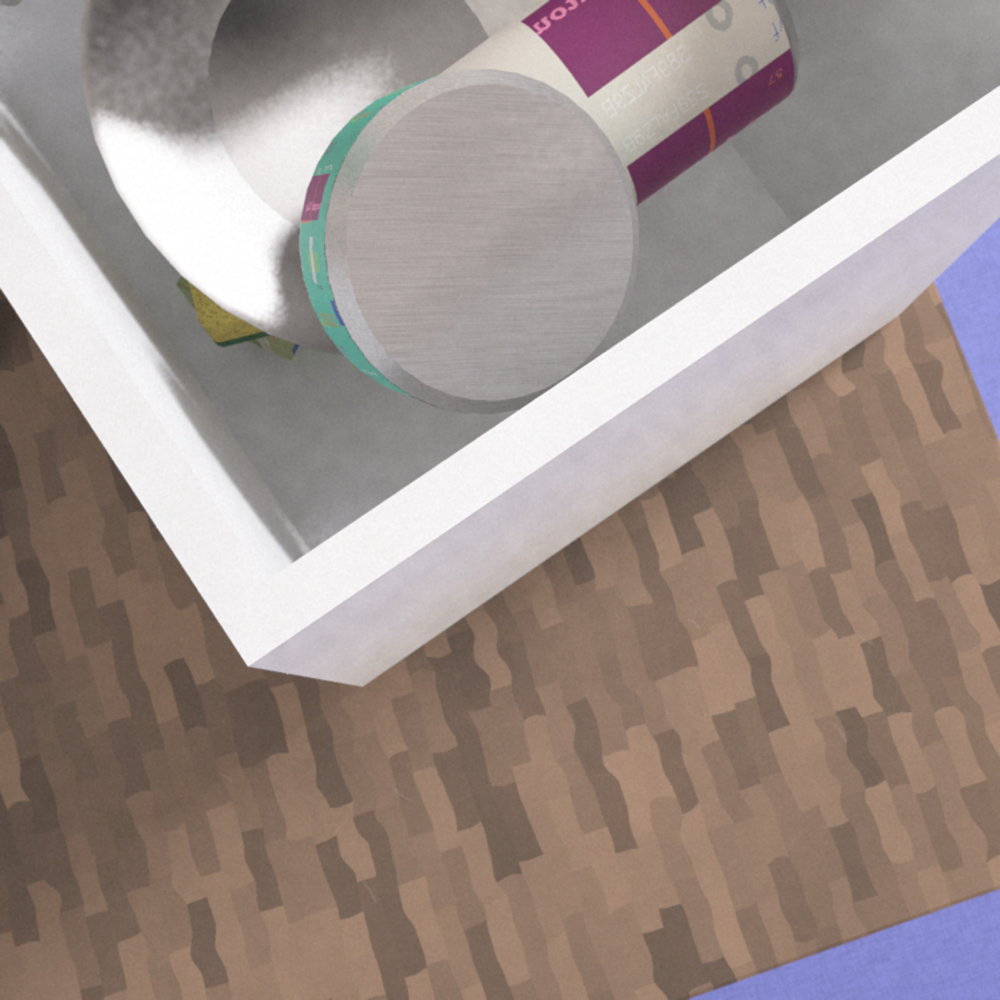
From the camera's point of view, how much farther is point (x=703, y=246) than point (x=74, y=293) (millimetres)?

231 mm

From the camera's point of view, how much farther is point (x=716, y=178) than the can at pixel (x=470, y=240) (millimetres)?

198 mm

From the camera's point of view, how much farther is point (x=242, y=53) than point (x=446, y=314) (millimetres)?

85 mm

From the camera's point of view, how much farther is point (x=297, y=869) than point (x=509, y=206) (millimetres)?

151 mm

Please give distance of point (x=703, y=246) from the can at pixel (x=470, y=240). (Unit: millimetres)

216 mm

